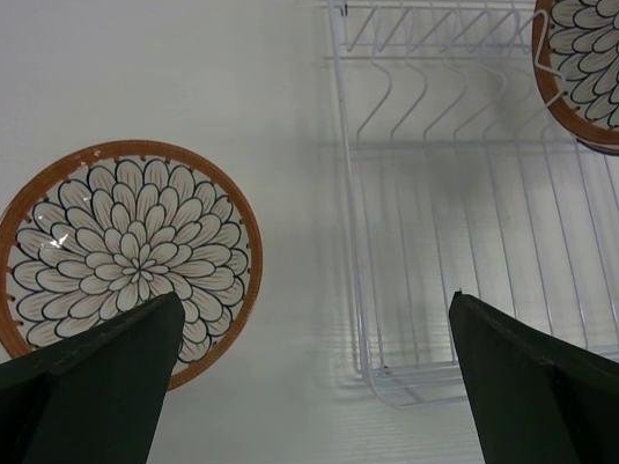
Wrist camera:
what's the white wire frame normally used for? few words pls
holding dishes to dry
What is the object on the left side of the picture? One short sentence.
It's a plate with a petal pattern and a brown rim.
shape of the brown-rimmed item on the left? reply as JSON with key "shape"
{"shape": "round"}
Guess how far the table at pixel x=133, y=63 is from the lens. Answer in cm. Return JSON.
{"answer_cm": 43.8}
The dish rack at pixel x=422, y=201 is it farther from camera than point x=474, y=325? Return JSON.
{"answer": true}
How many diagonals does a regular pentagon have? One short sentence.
A regular pentagon has five diagonals.
